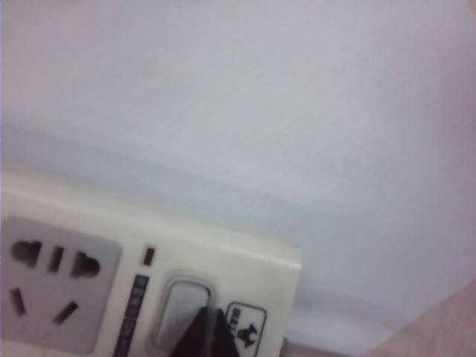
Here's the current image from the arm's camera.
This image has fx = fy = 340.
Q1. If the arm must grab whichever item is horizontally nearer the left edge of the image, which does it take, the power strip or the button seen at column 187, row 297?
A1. The power strip

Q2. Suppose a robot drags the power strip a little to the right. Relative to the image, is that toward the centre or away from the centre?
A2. Toward the centre

